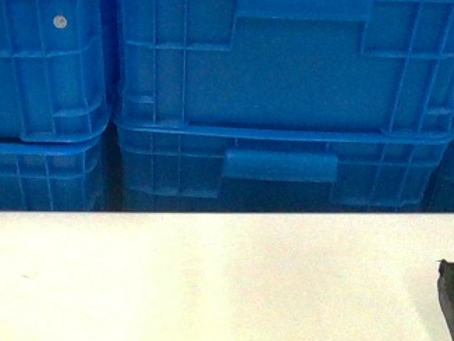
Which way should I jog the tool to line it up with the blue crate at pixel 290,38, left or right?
right
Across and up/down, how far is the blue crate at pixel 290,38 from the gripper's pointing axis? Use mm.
right: 89, down: 105
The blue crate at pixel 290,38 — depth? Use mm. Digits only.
465
